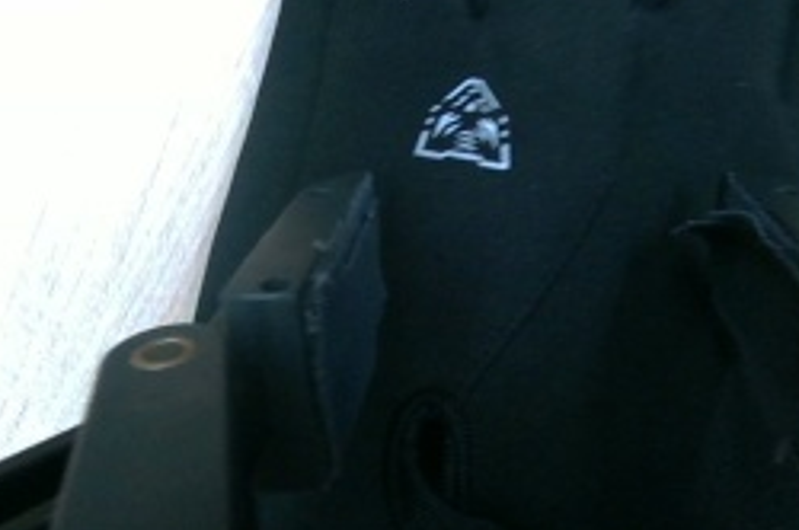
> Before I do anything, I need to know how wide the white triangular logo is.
1.2 cm
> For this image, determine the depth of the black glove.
10.8 cm
